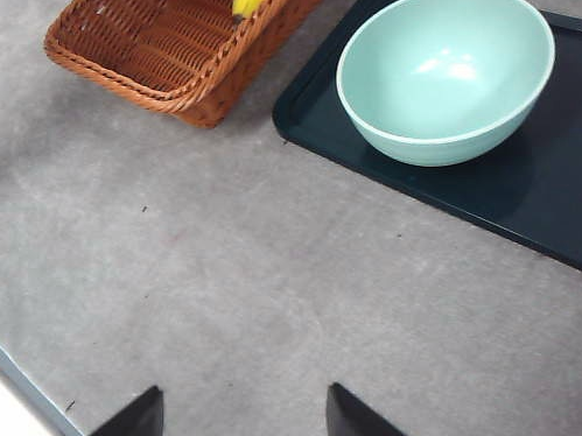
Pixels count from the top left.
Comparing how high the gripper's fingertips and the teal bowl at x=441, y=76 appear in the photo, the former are lower.
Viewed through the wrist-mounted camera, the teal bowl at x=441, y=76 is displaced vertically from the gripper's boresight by 0.069 metres up.
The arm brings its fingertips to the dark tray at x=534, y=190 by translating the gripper 0.176 metres right, 0.005 metres up and 0.212 metres forward.
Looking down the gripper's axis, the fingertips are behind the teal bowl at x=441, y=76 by 0.292 metres.
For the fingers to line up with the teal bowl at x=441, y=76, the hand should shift 0.139 metres right.
